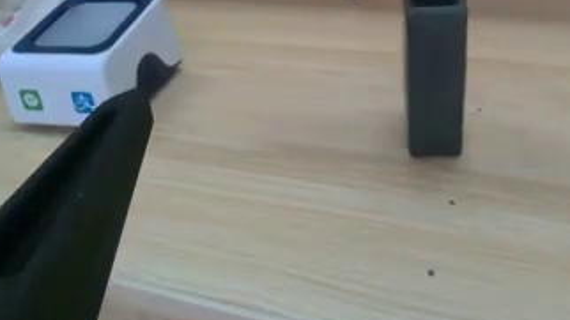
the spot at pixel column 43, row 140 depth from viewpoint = 0.44 m.
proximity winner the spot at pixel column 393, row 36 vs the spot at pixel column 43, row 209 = The spot at pixel column 43, row 209.
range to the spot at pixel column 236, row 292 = 0.30 m.
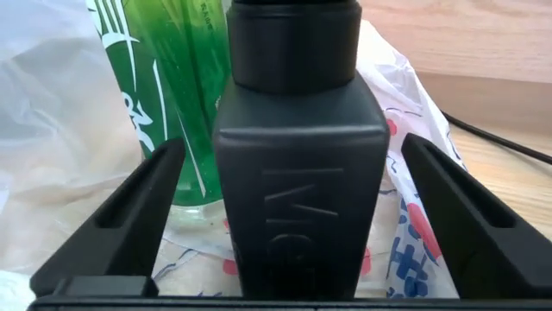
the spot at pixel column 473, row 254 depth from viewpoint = 0.08 m.
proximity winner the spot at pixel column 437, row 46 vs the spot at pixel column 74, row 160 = The spot at pixel column 74, row 160.
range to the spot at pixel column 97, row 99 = 0.18 m.
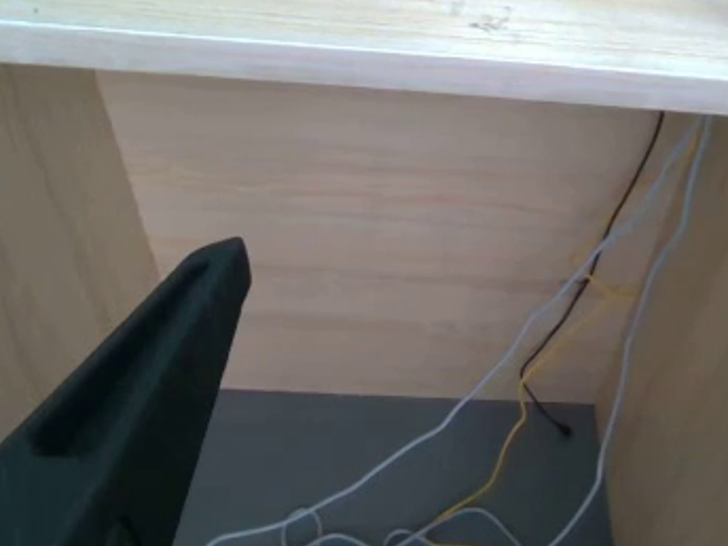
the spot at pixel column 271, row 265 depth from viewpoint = 1.03 m.
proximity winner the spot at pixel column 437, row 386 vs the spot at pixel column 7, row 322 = The spot at pixel column 7, row 322.
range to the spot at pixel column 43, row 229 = 0.75 m.
